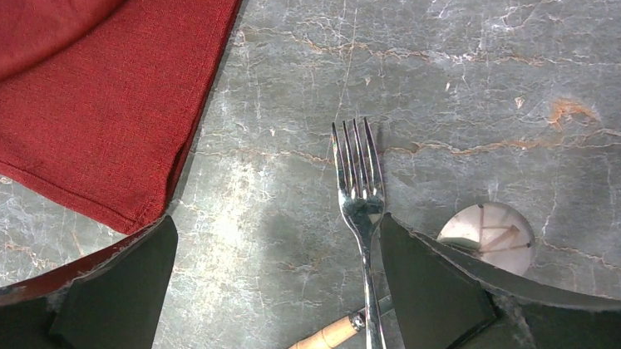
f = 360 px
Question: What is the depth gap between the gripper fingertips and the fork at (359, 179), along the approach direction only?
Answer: 1.5 inches

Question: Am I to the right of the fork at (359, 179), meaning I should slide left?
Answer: No

